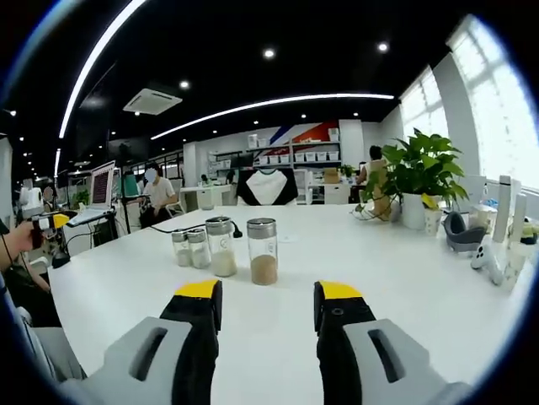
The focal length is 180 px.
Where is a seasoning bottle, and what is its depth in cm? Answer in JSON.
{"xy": [261, 228], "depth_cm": 29.6}
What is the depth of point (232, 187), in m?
4.212
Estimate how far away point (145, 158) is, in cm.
178.0
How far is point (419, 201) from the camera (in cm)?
42.3
